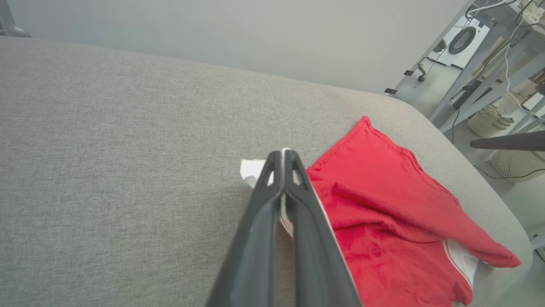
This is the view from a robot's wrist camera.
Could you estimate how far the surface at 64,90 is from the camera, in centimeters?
around 24.8 centimeters

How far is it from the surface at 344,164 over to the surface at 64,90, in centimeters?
around 37.4 centimeters

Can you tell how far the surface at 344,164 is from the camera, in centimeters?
around 32.7 centimeters

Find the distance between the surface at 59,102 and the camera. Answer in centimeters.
around 23.5 centimeters

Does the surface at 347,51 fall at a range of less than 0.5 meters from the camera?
no

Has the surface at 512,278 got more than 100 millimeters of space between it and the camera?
yes

